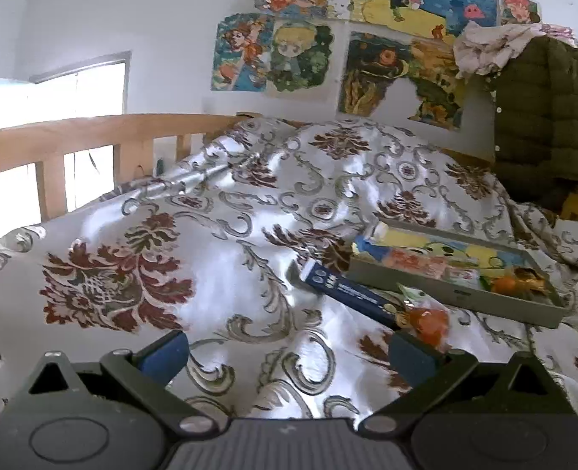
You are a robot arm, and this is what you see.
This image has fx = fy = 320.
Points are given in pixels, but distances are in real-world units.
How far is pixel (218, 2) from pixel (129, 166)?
107.4 cm.
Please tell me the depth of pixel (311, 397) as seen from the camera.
19.8 cm.
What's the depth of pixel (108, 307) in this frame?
23.2 cm.
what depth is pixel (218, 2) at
109.8 cm.
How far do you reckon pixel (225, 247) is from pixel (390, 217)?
44.5 cm.
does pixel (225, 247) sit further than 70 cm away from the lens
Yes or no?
No.
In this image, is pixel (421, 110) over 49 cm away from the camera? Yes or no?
Yes.
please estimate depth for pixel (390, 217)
67.3 cm.
